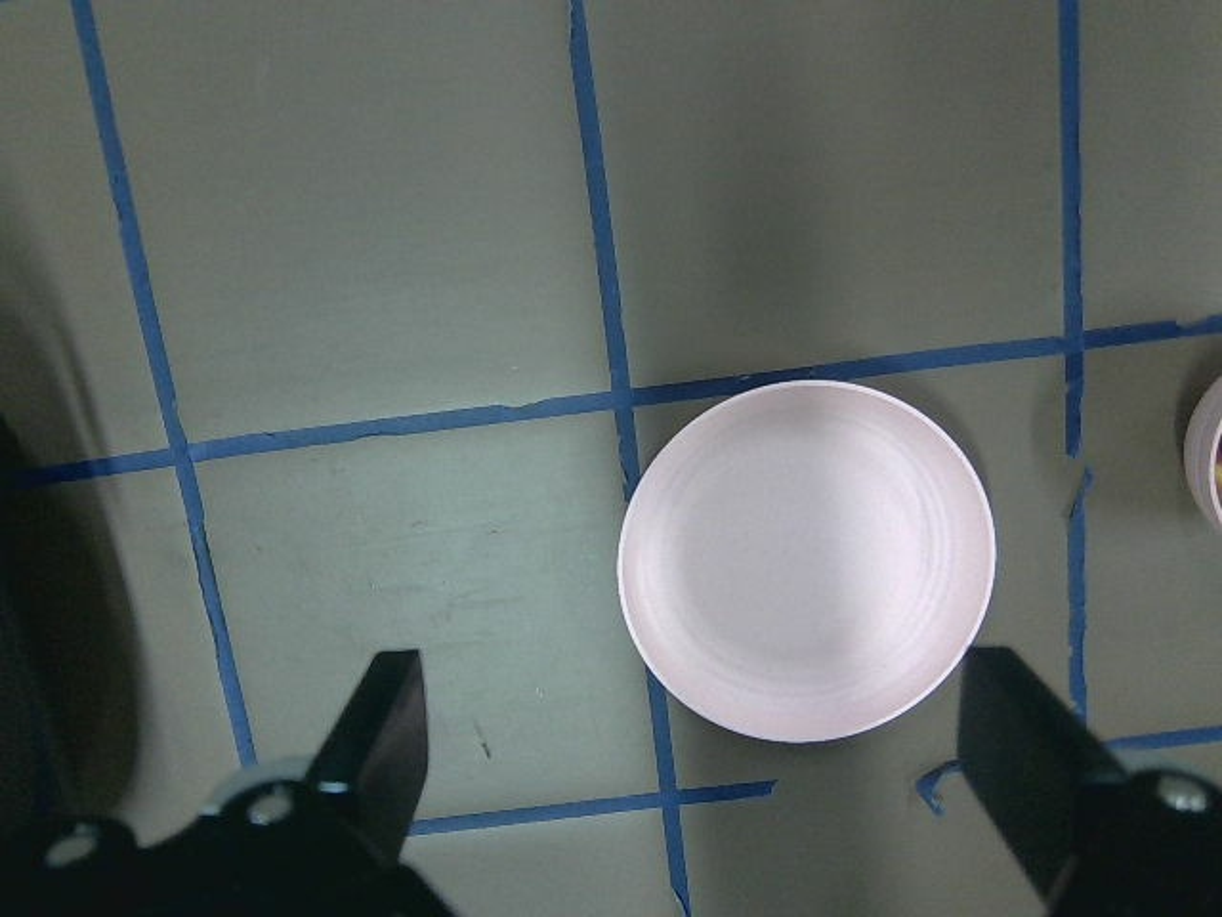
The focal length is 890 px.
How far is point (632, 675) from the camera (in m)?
0.508
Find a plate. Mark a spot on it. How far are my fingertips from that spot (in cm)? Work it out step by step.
Where the fingertips would meet: at (690, 672), depth ≈ 15.9 cm
Plate: at (806, 560), depth ≈ 49.2 cm
Forward = object depth - fingertip depth = 49.2 - 15.9 = 33.3 cm
Right of the fingertips ≈ 8.8 cm
Down from the fingertips ≈ 1.9 cm
Distance = √(forward² + right² + down²) = √(33.3² + 8.8² + 1.9²) = 34.5 cm
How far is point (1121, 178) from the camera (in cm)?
45.5
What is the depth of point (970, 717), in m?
0.141
